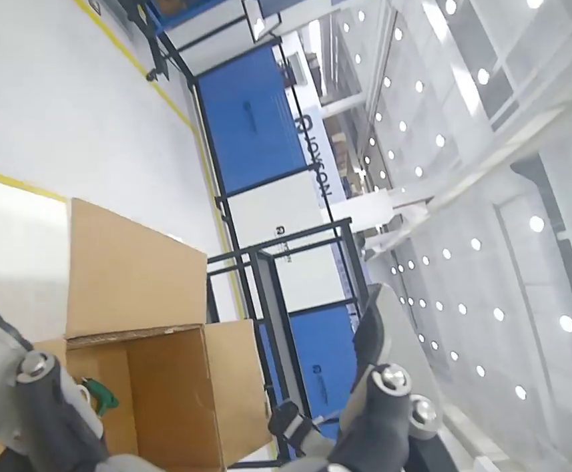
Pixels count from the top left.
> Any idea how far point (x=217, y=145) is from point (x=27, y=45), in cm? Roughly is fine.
About 224 cm, straight-line.
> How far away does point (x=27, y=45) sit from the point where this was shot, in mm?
It's roughly 1283 mm from the lens.
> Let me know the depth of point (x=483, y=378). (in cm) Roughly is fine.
538 cm from the camera.
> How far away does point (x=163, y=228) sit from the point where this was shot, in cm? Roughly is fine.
It's about 207 cm away.
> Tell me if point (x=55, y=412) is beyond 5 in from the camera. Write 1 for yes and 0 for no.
0
